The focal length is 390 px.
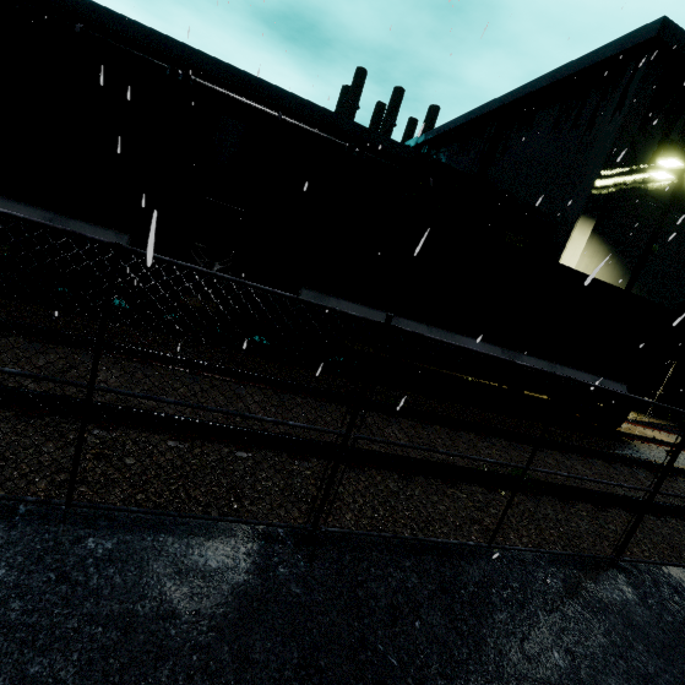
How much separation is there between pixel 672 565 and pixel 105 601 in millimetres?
6846

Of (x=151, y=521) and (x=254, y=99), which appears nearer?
(x=151, y=521)

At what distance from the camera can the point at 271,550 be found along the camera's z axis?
133 inches

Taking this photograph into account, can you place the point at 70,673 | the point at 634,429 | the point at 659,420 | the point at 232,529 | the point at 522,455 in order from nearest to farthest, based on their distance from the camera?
the point at 70,673
the point at 232,529
the point at 522,455
the point at 634,429
the point at 659,420

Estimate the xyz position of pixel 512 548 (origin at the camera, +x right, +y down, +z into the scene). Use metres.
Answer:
(1.92, 2.35, 4.45)

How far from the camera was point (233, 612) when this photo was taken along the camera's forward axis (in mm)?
2693

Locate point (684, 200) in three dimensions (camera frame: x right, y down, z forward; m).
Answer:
(17.27, -7.12, 20.82)

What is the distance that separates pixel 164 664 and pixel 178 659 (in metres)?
0.08

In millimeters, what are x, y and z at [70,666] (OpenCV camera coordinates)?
(-1523, 1812, 2073)

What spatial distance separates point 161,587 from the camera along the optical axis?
2680 mm

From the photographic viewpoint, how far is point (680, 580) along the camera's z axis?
5337mm

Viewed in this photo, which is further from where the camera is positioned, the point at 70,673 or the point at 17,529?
the point at 17,529

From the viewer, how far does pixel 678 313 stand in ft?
38.0

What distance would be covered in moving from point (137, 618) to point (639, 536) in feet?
22.5

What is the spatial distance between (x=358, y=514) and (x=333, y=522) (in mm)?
356

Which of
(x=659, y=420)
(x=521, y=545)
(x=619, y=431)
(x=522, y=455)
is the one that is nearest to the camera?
(x=521, y=545)

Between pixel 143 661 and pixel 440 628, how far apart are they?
2475mm

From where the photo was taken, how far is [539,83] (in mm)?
22739

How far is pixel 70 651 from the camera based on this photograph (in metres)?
2.12

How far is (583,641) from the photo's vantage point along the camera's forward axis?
3934 millimetres

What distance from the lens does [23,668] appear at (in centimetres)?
199

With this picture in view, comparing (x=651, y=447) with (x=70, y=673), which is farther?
(x=651, y=447)

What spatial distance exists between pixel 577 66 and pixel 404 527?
81.9ft
